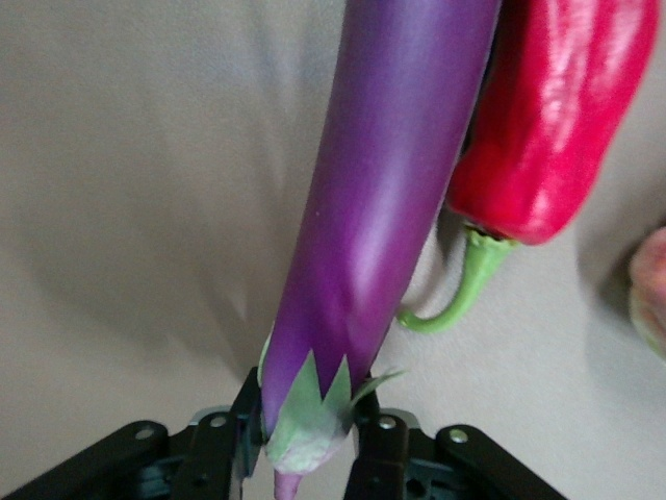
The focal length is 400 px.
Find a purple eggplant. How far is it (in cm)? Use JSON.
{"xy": [412, 57], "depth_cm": 8.6}
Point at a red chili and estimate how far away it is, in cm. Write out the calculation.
Pixel: (572, 57)
Edge pixels: (470, 143), (592, 183)
Size in the image = sqrt((592 - 470)**2 + (183 - 143)**2) = 128 px
Physical size ~ 3.5 cm
Depth = focal length * physical size / size in the image = 400 * 3.5 / 128 = 10.9 cm
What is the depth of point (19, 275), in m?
0.151
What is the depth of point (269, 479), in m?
0.181
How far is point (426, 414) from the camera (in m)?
0.174
